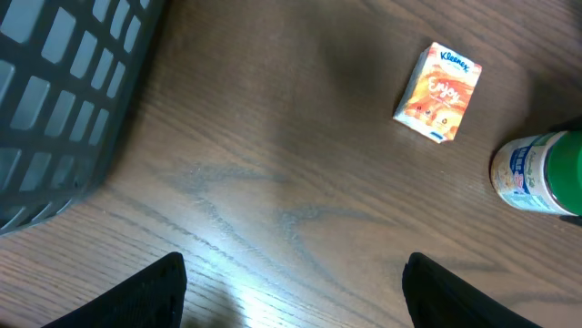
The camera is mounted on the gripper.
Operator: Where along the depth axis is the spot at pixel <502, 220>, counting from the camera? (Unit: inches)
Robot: About 10.9 inches.
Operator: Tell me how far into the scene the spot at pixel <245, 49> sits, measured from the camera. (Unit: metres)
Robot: 0.273 metres.
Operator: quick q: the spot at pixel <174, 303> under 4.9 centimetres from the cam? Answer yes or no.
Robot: no
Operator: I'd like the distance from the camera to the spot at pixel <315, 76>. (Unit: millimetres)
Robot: Around 275 millimetres.
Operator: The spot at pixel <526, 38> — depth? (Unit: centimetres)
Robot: Looks like 29.3 centimetres.
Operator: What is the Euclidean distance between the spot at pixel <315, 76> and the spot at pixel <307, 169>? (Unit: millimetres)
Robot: Roughly 87 millimetres in a straight line.
